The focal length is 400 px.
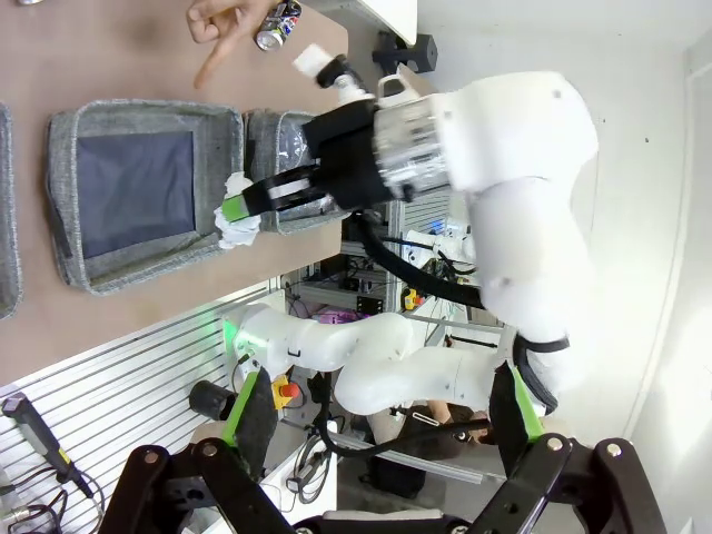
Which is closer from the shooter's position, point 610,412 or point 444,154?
point 444,154

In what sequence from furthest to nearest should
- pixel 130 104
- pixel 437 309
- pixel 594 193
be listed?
pixel 594 193 → pixel 437 309 → pixel 130 104

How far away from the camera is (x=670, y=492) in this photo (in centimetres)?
177.9

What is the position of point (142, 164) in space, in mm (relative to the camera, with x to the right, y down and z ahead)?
(-305, -155, 496)

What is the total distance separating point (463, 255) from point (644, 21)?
8.806 ft

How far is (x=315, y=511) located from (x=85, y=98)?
4.431 ft

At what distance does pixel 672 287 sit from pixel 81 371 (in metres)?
3.681

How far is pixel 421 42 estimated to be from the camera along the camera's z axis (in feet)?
9.145

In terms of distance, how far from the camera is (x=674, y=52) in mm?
2152

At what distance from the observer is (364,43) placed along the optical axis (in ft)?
9.441

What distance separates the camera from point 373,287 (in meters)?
2.667

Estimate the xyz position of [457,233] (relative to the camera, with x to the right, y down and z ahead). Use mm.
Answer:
(609, -260, 2487)

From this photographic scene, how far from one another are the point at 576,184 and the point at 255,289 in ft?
9.481

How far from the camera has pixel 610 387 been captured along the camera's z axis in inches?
121.55

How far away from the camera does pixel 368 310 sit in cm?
208.3

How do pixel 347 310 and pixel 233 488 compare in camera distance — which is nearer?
pixel 233 488

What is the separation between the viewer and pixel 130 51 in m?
0.432

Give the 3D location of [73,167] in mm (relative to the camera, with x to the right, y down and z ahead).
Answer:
(-295, -110, 331)

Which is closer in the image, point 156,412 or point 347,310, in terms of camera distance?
point 156,412

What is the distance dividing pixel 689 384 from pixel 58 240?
318.1cm

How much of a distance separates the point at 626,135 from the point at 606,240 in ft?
2.915

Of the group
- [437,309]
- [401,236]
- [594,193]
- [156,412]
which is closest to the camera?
[156,412]

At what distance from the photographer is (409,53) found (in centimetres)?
276.1
